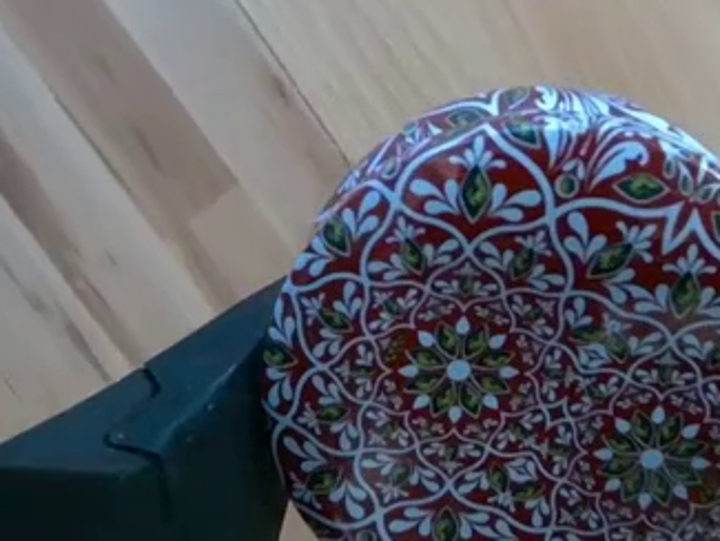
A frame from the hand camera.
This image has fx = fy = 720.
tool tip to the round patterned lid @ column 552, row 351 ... 38 mm.
